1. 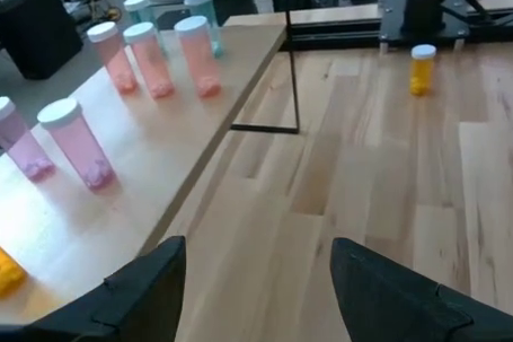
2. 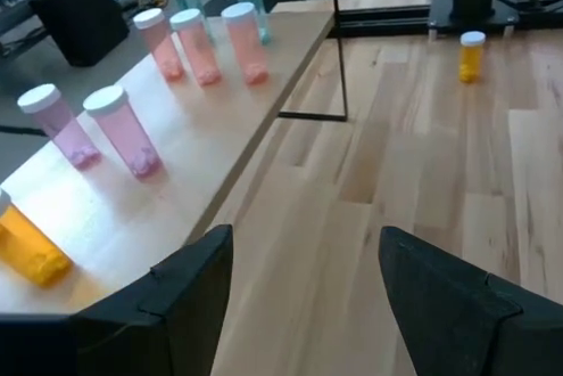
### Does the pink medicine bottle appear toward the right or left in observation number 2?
Left

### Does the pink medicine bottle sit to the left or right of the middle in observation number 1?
Left

